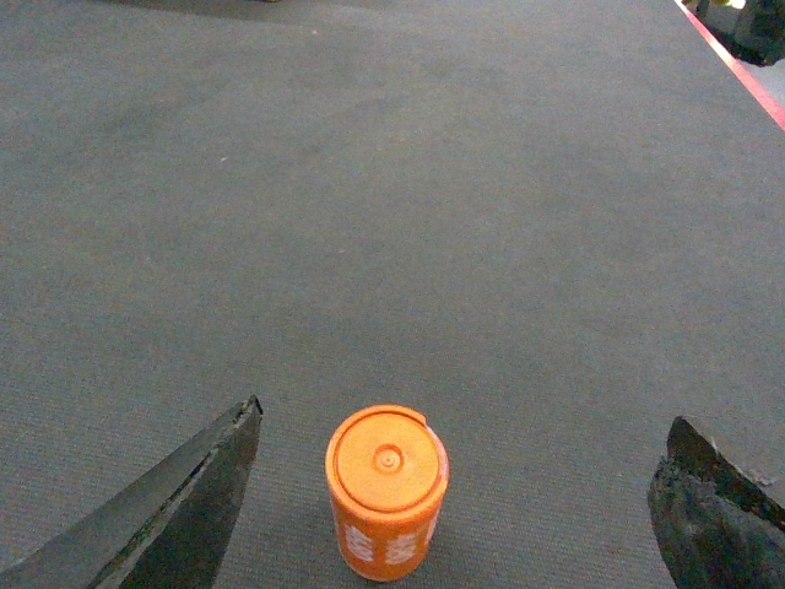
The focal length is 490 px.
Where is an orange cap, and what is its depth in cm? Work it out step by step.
Position in the image: (386, 491)
Edges: (331, 502), (447, 481)
Span in the image = √((447 − 331)² + (502 − 481)²) = 118 px
True span ≈ 4.2 cm
Depth = focal length × true span ÷ span in the image = 490 × 4.2 ÷ 118 = 17.4 cm
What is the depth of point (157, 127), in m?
0.520
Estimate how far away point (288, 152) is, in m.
0.496
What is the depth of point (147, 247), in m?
0.377
